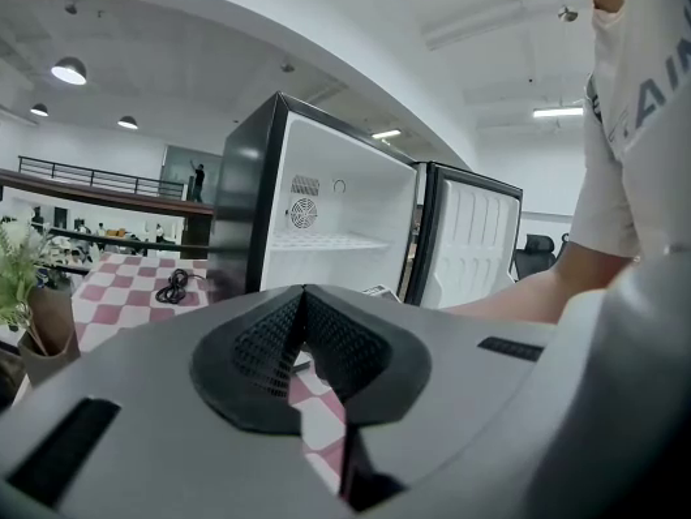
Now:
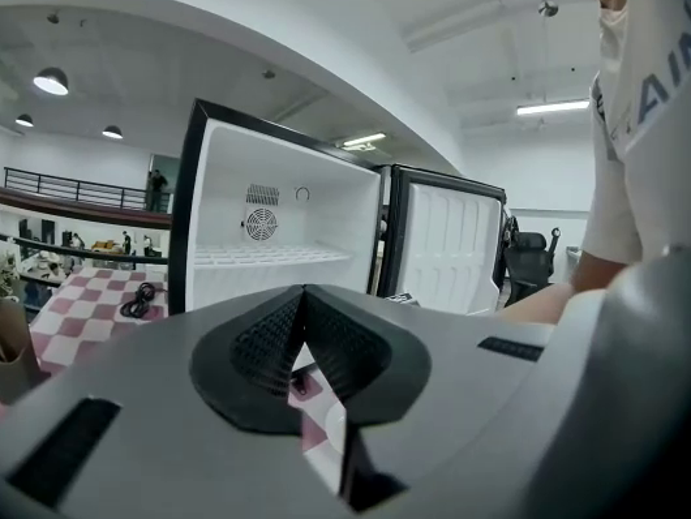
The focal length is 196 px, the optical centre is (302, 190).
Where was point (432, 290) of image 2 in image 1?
[457, 279]
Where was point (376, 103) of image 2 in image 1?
[395, 100]
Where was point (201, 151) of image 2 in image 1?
[283, 142]
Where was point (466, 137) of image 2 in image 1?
[481, 137]
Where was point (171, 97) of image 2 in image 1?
[188, 88]
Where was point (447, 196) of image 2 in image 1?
[474, 193]
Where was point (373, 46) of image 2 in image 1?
[393, 43]
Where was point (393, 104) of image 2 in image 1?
[411, 102]
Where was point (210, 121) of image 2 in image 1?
[290, 114]
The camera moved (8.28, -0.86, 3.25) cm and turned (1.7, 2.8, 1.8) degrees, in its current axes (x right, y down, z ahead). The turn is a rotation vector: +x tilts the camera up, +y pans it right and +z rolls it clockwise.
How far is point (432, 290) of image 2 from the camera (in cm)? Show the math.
Match in image 1: (457, 279)
Lens distortion: too large to triangulate
Estimated depth ≈ 40.9 cm
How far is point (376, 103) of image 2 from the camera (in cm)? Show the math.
Match in image 1: (395, 100)
Lens distortion: too large to triangulate
Estimated depth ≈ 172.5 cm
